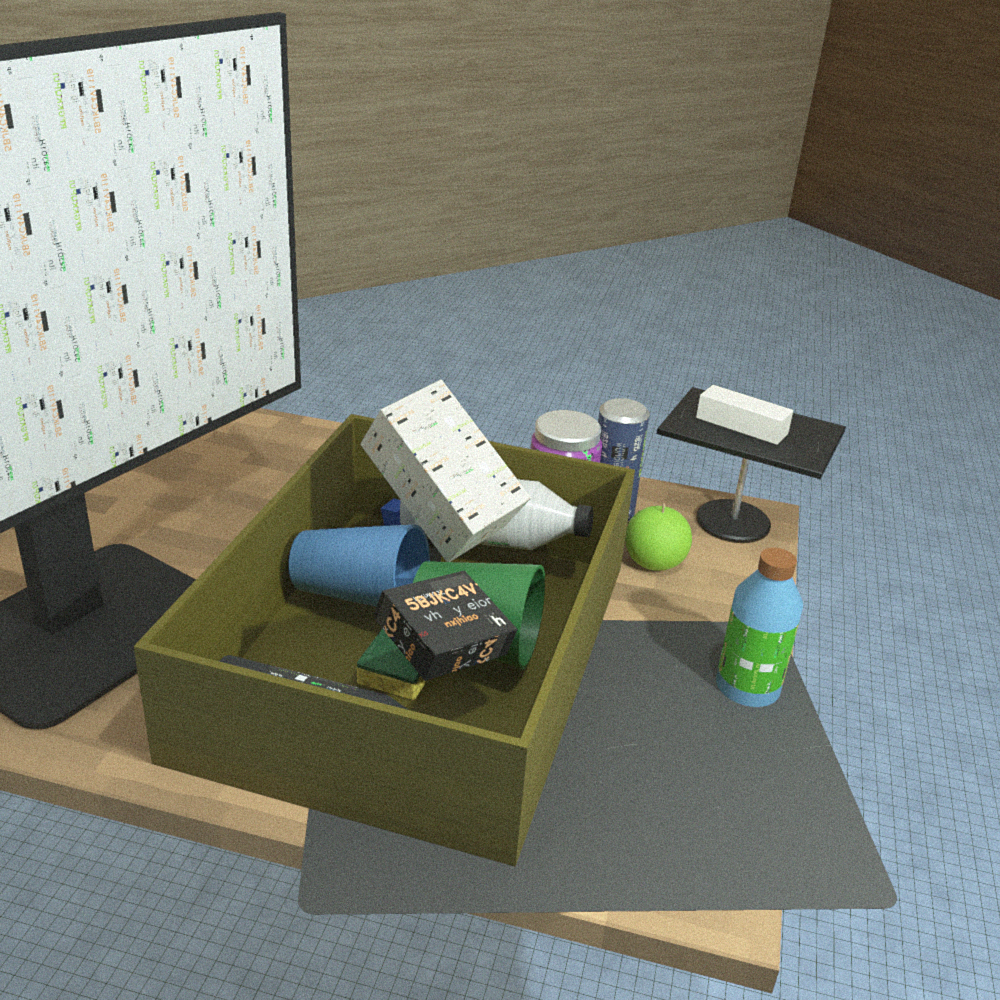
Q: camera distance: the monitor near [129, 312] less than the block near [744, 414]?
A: yes
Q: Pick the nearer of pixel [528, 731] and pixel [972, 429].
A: pixel [528, 731]
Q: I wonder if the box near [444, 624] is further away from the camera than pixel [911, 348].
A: no
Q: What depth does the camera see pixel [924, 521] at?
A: roughly 99.2 inches
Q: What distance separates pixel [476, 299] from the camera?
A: roughly 139.1 inches
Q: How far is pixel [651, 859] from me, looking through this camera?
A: roughly 31.6 inches
